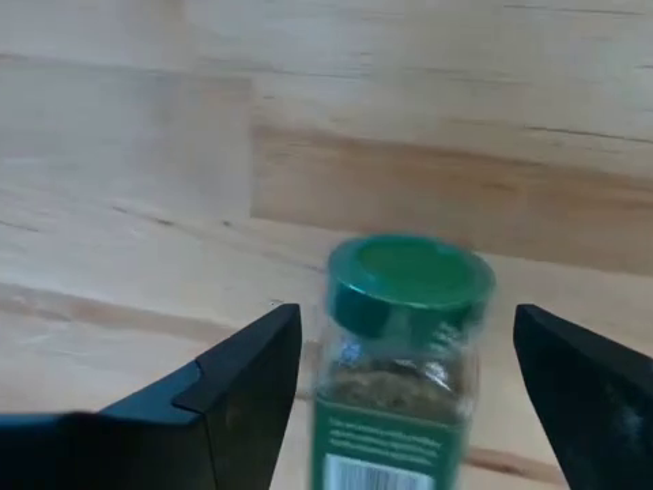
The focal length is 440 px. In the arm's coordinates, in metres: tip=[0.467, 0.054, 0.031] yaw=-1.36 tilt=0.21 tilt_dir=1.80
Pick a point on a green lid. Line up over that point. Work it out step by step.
Green lid: pixel (410, 278)
Spot straight below the gripper: (411, 321)
Error right in the image: about -0.002 m
Error up in the image: about 0.008 m
Image right, in the arm's axes = (cos(yaw), sin(yaw)) = (cos(-1.36), sin(-1.36)) = (0.209, -0.978)
Image up, in the arm's axes = (-sin(yaw), cos(yaw)) = (0.978, 0.209)
Move = error right * image right + error up * image up = -0.002 * (0.209, -0.978) + 0.008 * (0.978, 0.209) = (0.007, 0.004) m
Goal = tip + move = (0.467, 0.054) + (0.007, 0.004) = (0.474, 0.058) m
Length of the move = sqrt(0.007^2 + 0.004^2) = 0.008 m
Lined up already (within 0.02 m)? 0.008 < 0.02, so yes
